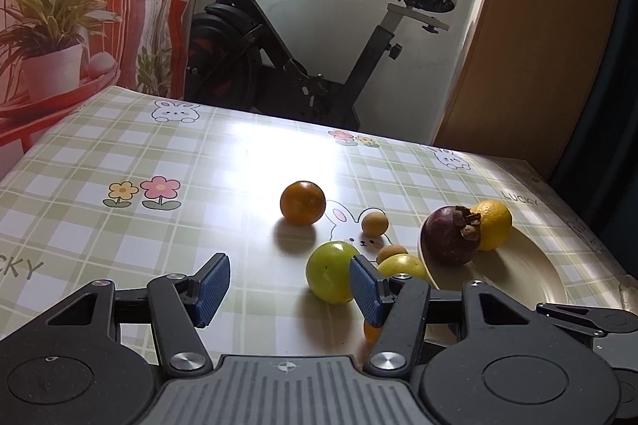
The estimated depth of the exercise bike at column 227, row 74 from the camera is 122.9 centimetres.
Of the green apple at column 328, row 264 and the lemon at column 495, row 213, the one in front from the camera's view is the green apple.
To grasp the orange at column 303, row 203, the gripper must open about 4.3 centimetres.
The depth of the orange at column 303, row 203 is 30.6 centimetres.
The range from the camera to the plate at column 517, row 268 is 31.9 centimetres.
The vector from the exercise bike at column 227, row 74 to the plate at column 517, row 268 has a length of 115.1 centimetres.
